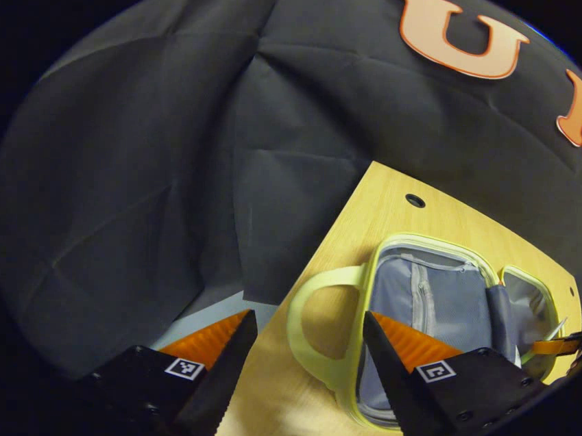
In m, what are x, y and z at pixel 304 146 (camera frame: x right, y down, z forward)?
(0.035, -0.226, 0.576)

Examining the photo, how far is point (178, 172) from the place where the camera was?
18.79 inches

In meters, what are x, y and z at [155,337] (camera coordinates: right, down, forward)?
(-0.574, 0.541, 0.629)

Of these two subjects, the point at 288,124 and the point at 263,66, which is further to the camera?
the point at 288,124

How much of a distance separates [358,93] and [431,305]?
0.529 m

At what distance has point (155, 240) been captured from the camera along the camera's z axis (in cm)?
50.7

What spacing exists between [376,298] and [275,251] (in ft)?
1.869

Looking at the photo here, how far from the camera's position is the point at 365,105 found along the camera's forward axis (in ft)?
1.497

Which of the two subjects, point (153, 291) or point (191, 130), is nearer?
point (191, 130)

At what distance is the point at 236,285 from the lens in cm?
89.9

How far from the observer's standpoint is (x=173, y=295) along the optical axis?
2.101 feet

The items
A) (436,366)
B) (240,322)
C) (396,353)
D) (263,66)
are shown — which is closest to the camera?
(436,366)

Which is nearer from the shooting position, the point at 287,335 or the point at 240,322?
the point at 240,322

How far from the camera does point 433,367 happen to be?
2.11 inches

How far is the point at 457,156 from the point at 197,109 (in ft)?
2.180

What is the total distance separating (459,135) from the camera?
1.252ft

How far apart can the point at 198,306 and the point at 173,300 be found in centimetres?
16.9

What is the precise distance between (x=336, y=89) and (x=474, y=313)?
594 millimetres

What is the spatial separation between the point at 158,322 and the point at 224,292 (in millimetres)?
341

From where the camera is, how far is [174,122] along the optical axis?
39.5 cm

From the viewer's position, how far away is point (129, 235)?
0.437m

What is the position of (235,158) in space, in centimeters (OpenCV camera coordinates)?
(-15.9, -19.0, 58.0)

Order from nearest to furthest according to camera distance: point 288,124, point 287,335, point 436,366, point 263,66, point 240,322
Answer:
point 436,366 → point 240,322 → point 287,335 → point 263,66 → point 288,124
